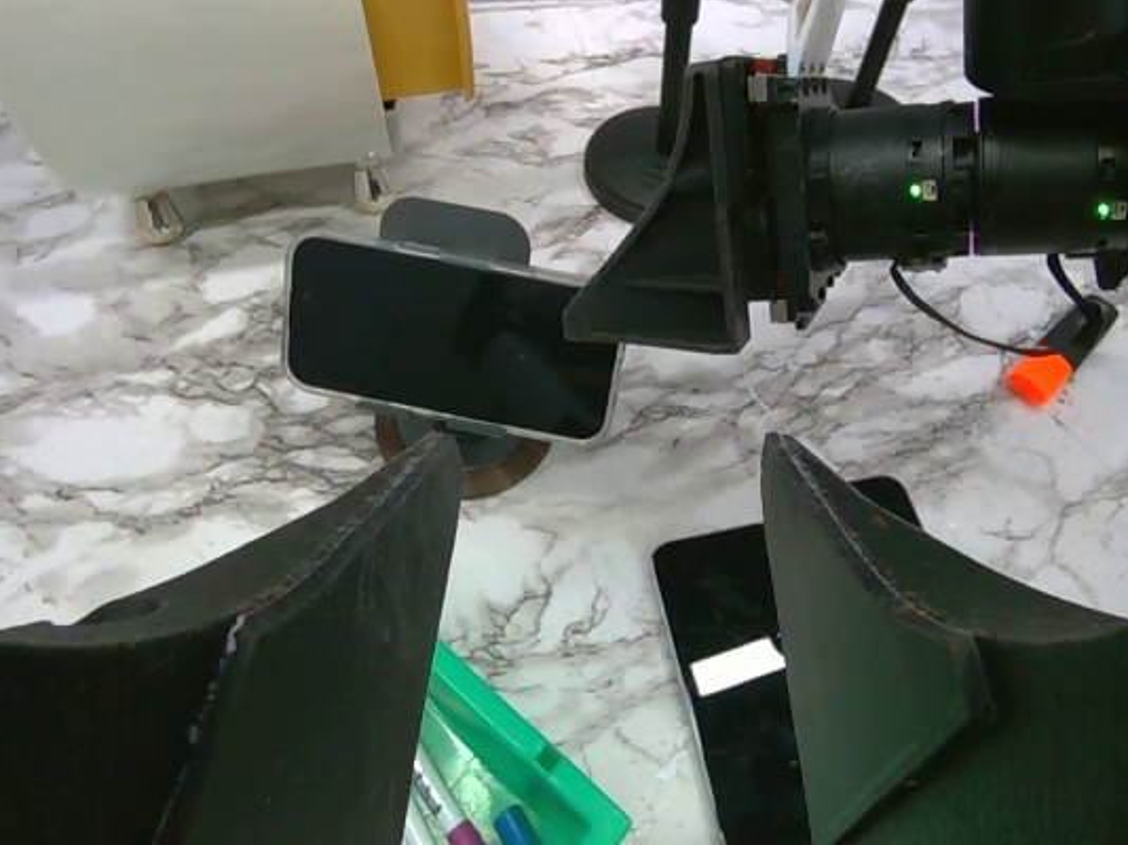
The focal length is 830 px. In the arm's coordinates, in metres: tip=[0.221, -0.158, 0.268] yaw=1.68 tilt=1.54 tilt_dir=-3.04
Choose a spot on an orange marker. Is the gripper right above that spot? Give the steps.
Orange marker: at (1038, 379)
Going straight down, the gripper lands at: (568, 762)
Gap right in the picture: about 0.263 m
Gap up in the picture: about 0.206 m
Picture right, in the arm's axes = (cos(yaw), sin(yaw)) = (cos(1.68), sin(1.68)) = (-0.109, 0.994)
Picture up, in the arm's axes = (-sin(yaw), cos(yaw)) = (-0.994, -0.109)
Move = gap right * picture right + gap up * picture up = 0.263 * (-0.109, 0.994) + 0.206 * (-0.994, -0.109) = (-0.233, 0.239) m
Goal = tip + move = (0.221, -0.158) + (-0.233, 0.239) = (-0.012, 0.081) m
Length of the move = sqrt((-0.233)^2 + 0.239^2) = 0.334 m
Lined up (within 0.02 m)? 0.334 >= 0.02, so no
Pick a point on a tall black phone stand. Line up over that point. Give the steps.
Tall black phone stand: at (499, 459)
Going straight down, the gripper lands at: (568, 762)
Gap right in the picture: about -0.043 m
Gap up in the picture: about 0.139 m
Picture right, in the arm's axes = (cos(yaw), sin(yaw)) = (cos(1.68), sin(1.68)) = (-0.109, 0.994)
Picture up, in the arm's axes = (-sin(yaw), cos(yaw)) = (-0.994, -0.109)
Move = gap right * picture right + gap up * picture up = -0.043 * (-0.109, 0.994) + 0.139 * (-0.994, -0.109) = (-0.133, -0.058) m
Goal = tip + move = (0.221, -0.158) + (-0.133, -0.058) = (0.088, -0.216) m
Length of the move = sqrt((-0.133)^2 + (-0.058)^2) = 0.145 m
Lined up already (within 0.02 m)? 0.145 >= 0.02, so no
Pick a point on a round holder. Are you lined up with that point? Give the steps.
Round holder: at (626, 163)
Going straight down, the gripper lands at: (568, 762)
Gap right in the picture: about 0.017 m
Gap up in the picture: about 0.358 m
Picture right, in the arm's axes = (cos(yaw), sin(yaw)) = (cos(1.68), sin(1.68)) = (-0.109, 0.994)
Picture up, in the arm's axes = (-sin(yaw), cos(yaw)) = (-0.994, -0.109)
Move = gap right * picture right + gap up * picture up = 0.017 * (-0.109, 0.994) + 0.358 * (-0.994, -0.109) = (-0.358, -0.022) m
Goal = tip + move = (0.221, -0.158) + (-0.358, -0.022) = (-0.137, -0.180) m
Length of the move = sqrt((-0.358)^2 + (-0.022)^2) = 0.359 m
Lined up (within 0.02 m)? 0.359 >= 0.02, so no
